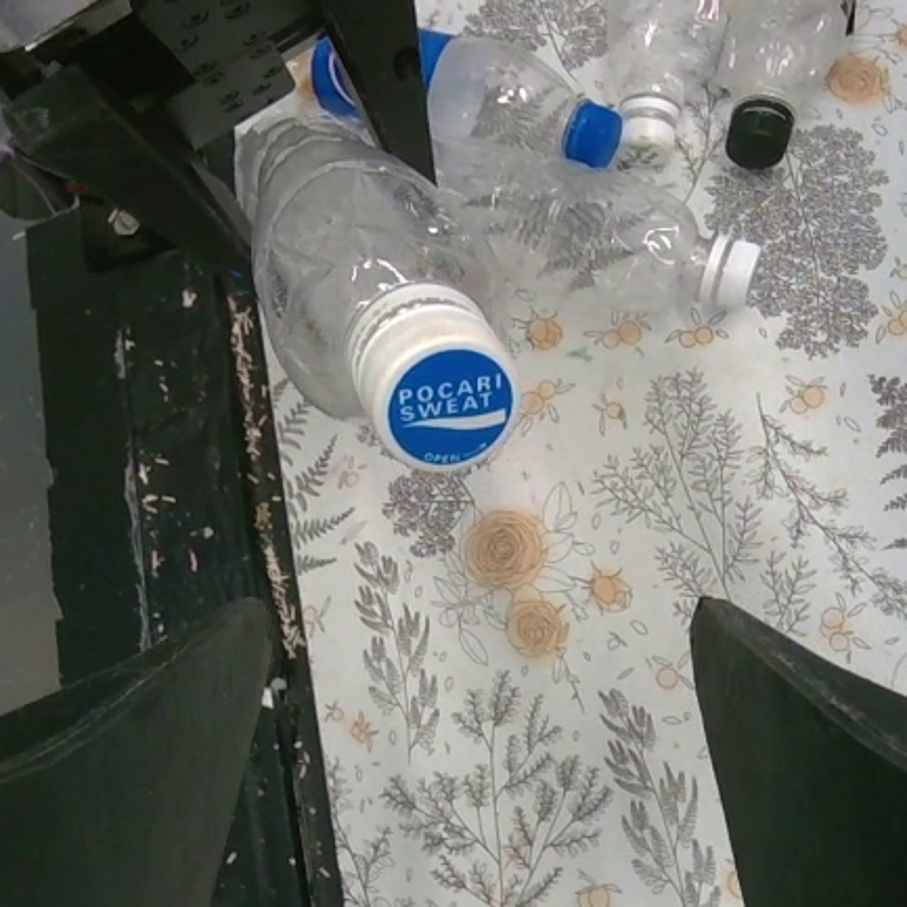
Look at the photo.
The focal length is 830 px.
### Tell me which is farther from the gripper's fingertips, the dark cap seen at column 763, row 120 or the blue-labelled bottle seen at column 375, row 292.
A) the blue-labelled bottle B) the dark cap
B

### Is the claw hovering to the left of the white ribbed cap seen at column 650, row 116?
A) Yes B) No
A

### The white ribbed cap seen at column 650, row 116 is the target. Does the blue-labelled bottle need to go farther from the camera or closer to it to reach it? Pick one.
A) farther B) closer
A

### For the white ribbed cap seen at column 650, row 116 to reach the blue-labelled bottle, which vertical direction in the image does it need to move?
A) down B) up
A

